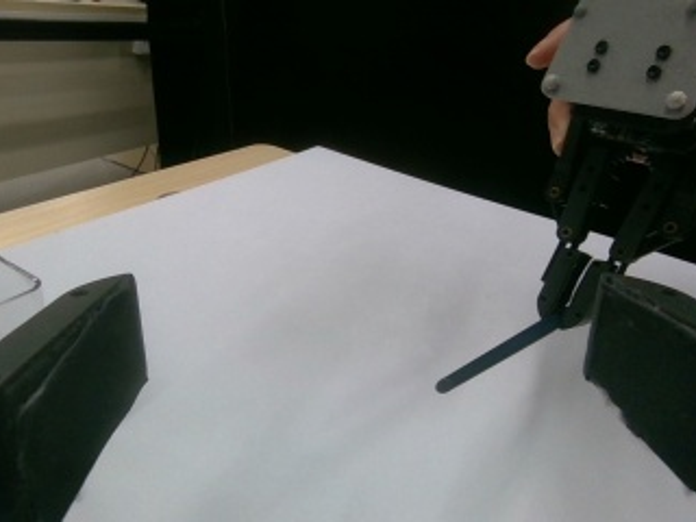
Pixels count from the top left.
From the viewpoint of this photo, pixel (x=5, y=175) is 1366 millimetres away.
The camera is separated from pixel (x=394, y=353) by 320 millimetres.
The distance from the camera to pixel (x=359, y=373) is 299 millimetres.
